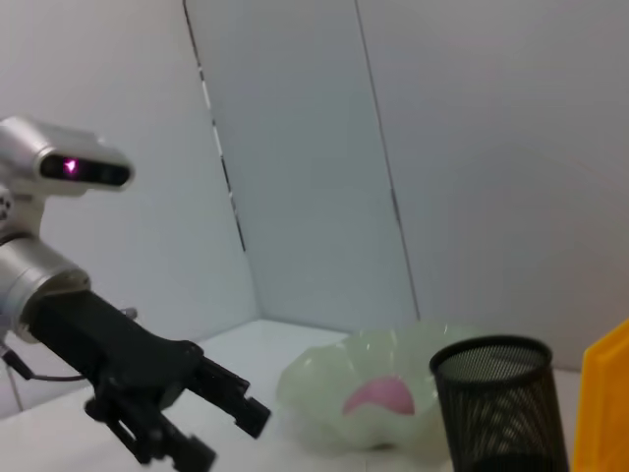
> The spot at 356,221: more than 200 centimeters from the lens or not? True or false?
false
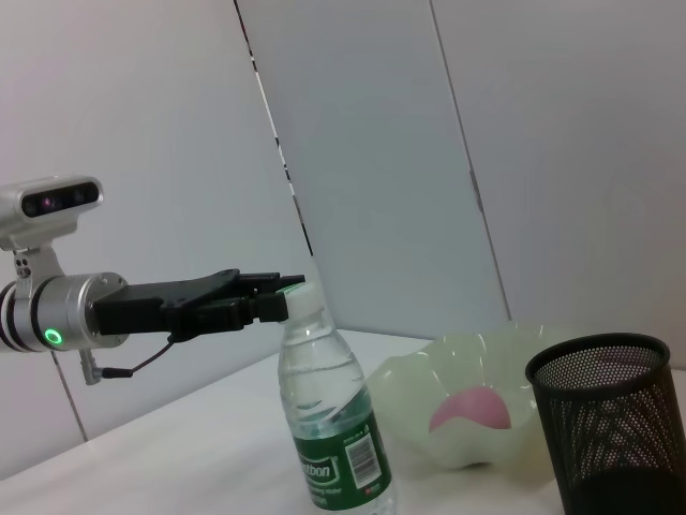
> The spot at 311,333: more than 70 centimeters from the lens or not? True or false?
false
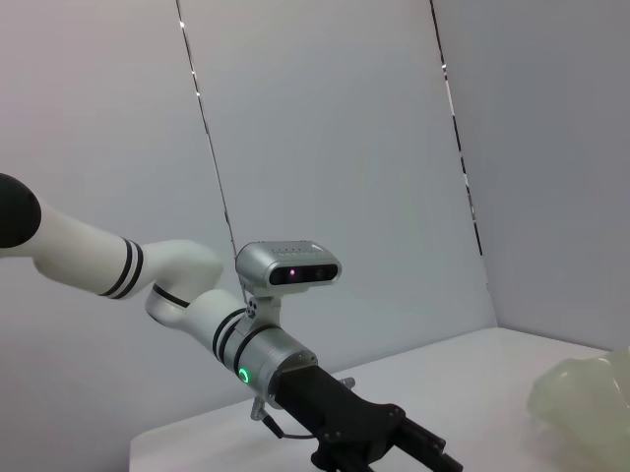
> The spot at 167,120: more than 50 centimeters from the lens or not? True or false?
true
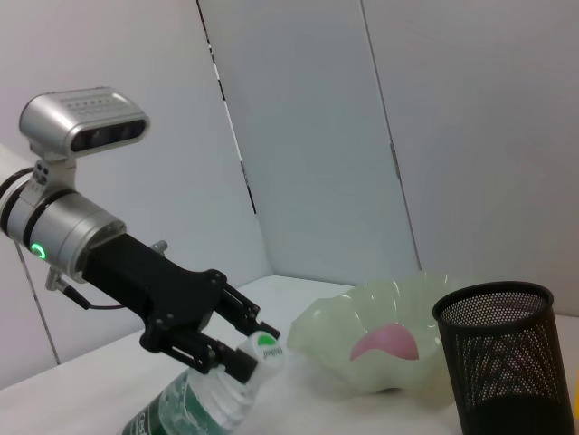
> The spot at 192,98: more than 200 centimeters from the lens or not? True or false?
false
